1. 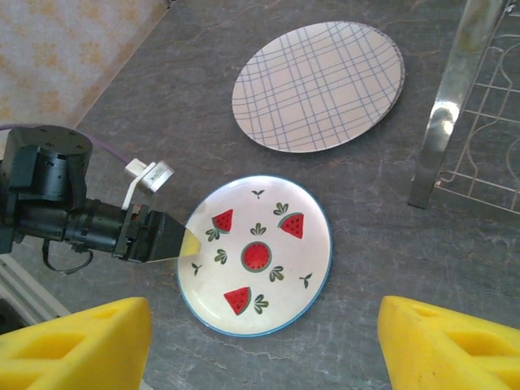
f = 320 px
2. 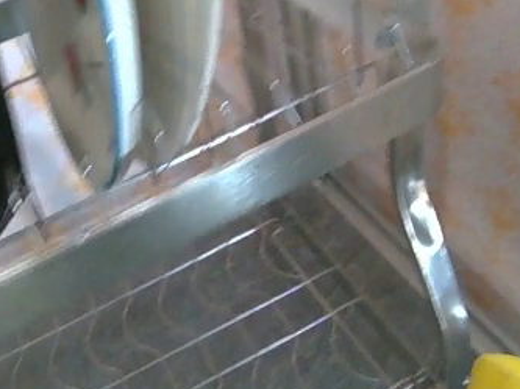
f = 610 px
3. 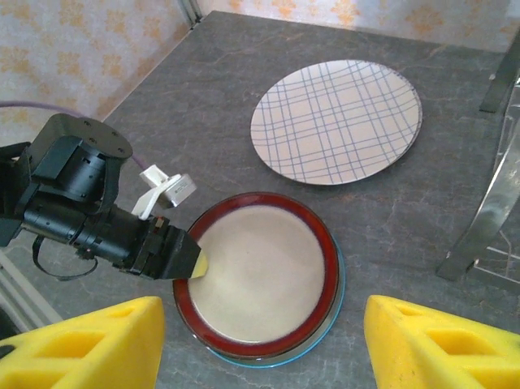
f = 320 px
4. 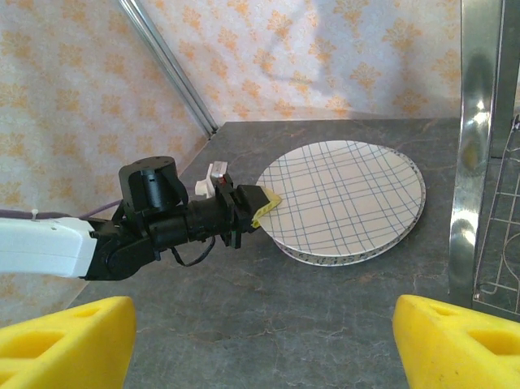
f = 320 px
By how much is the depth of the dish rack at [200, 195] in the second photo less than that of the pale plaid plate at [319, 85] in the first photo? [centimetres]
23.5
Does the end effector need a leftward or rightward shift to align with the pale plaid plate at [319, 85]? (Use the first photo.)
right
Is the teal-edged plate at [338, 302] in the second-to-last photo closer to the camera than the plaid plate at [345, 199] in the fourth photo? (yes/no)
yes
